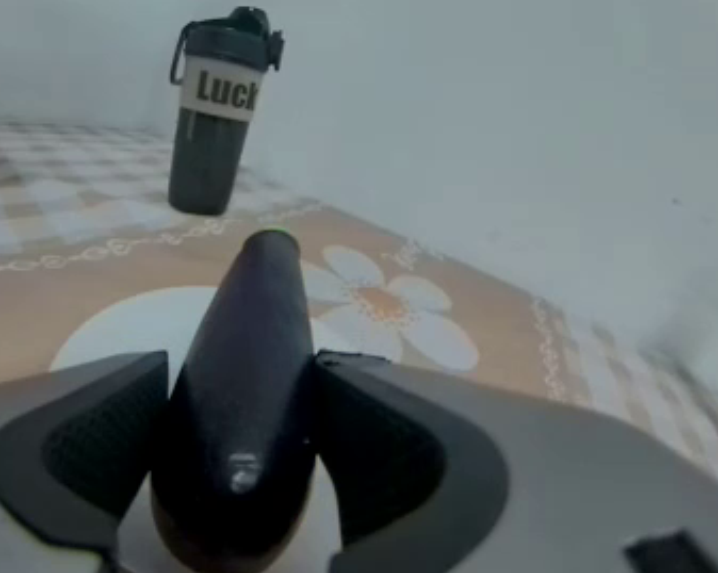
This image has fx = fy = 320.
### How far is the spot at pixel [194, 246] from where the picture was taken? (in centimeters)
24.5 cm.

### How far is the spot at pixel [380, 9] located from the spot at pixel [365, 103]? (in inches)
5.9 in.

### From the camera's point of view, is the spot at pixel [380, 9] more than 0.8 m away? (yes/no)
No.

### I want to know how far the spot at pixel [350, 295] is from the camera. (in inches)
10.9 in.

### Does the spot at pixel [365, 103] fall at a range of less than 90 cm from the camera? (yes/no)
Yes.

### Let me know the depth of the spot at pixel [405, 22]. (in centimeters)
38.2 cm.

